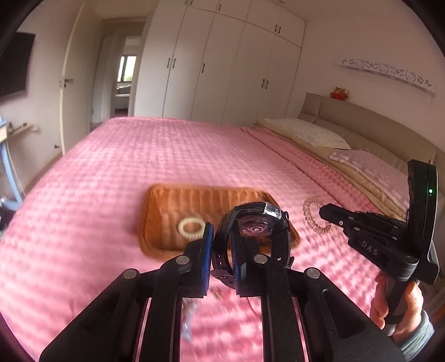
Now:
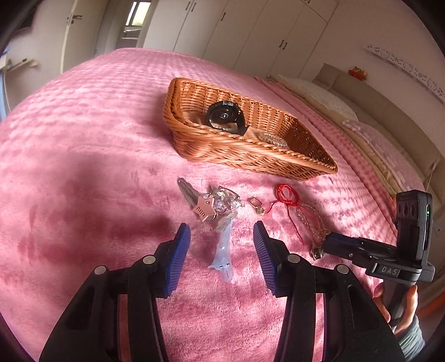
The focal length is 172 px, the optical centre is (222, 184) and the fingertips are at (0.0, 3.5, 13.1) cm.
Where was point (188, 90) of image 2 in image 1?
[162, 195]
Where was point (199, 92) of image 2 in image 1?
[172, 194]
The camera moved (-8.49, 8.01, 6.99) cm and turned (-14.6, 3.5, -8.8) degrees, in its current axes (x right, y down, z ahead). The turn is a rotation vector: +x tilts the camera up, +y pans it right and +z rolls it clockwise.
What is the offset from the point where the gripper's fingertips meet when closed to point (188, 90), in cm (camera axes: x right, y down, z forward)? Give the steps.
Match in image 1: (162, 195)
Lens distortion: too large to triangulate
Depth ≈ 27.1 cm
Right of the camera ≈ -6.1 cm
Down from the camera ≈ -16.8 cm
Offset = (right, down, depth) − fingertips = (-6.1, -16.8, 27.1) − (0.0, 3.5, 13.1) = (-6.1, -20.3, 14.0) cm
Between the fingers? no
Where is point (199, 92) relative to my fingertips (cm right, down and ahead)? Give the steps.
Match in image 1: (172, 194)
Lens distortion: too large to triangulate
Depth ≈ 28.0 cm
Right of the camera ≈ -4.2 cm
Down from the camera ≈ -16.9 cm
Offset = (right, down, depth) − fingertips = (-4.2, -16.9, 28.0) − (0.0, 3.5, 13.1) = (-4.2, -20.4, 14.9) cm
Between the fingers? no
